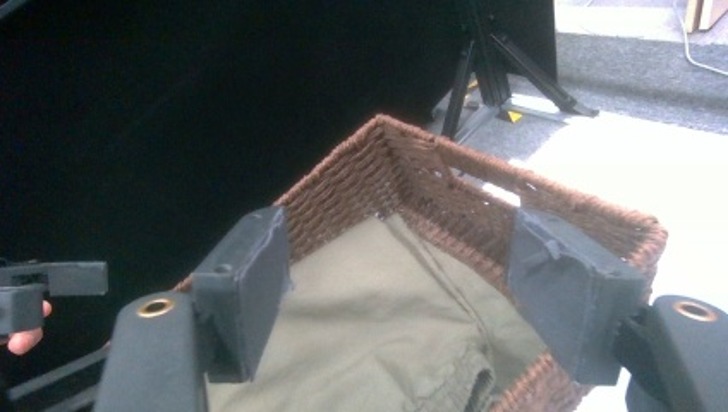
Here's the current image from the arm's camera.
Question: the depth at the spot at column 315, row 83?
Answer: approximately 1080 mm

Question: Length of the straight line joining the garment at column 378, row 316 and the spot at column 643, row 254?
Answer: approximately 218 mm

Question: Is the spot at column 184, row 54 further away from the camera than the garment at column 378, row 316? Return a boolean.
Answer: true

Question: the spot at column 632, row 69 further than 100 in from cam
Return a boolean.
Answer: false

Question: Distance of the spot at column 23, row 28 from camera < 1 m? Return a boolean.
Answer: true

